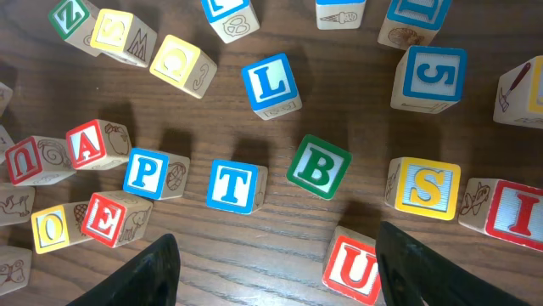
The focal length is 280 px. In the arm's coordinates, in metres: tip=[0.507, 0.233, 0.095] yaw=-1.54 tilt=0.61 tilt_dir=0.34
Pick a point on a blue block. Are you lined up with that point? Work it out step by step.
Blue block: pixel (231, 194)
Spot straight below the gripper: (298, 222)
Offset right in the image ≈ -0.038 m
Offset up in the image ≈ 0.019 m
Image right, in the arm's axes = (cos(yaw), sin(yaw)) = (cos(-1.54), sin(-1.54)) = (0.031, -1.000)
Image up, in the arm's axes = (-sin(yaw), cos(yaw)) = (1.000, 0.031)
Move = offset right × image right + offset up × image up = -0.038 × (0.031, -1.000) + 0.019 × (1.000, 0.031) = (0.018, 0.039) m
Goal = tip + move = (0.507, 0.233) + (0.018, 0.039) = (0.525, 0.272) m
Distance to move = √(0.018² + 0.039²) = 0.043 m
Lined up (within 0.02 m)? 0.043 ≥ 0.02, so no
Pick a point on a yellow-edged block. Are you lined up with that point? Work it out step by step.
Yellow-edged block: pixel (422, 182)
Spot straight below the gripper: (298, 222)
Offset right in the image ≈ 0.071 m
Offset up in the image ≈ 0.027 m
Image right, in the arm's axes = (cos(yaw), sin(yaw)) = (cos(-1.54), sin(-1.54)) = (0.031, -1.000)
Image up, in the arm's axes = (-sin(yaw), cos(yaw)) = (1.000, 0.031)
Move = offset right × image right + offset up × image up = 0.071 × (0.031, -1.000) + 0.027 × (1.000, 0.031) = (0.029, -0.070) m
Goal = tip + move = (0.507, 0.233) + (0.029, -0.070) = (0.536, 0.163) m
Distance to move = √(0.029² + (-0.070)²) = 0.076 m
Lined up (within 0.02 m)? 0.076 ≥ 0.02, so no
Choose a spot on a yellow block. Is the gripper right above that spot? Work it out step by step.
Yellow block: pixel (176, 59)
Spot straight below the gripper: (298, 222)
Offset right in the image ≈ -0.079 m
Offset up in the image ≈ 0.109 m
Image right, in the arm's axes = (cos(yaw), sin(yaw)) = (cos(-1.54), sin(-1.54)) = (0.031, -1.000)
Image up, in the arm's axes = (-sin(yaw), cos(yaw)) = (1.000, 0.031)
Move = offset right × image right + offset up × image up = -0.079 × (0.031, -1.000) + 0.109 × (1.000, 0.031) = (0.107, 0.082) m
Goal = tip + move = (0.507, 0.233) + (0.107, 0.082) = (0.614, 0.315) m
Distance to move = √(0.107² + 0.082²) = 0.135 m
Lined up (within 0.02 m)? 0.135 ≥ 0.02, so no
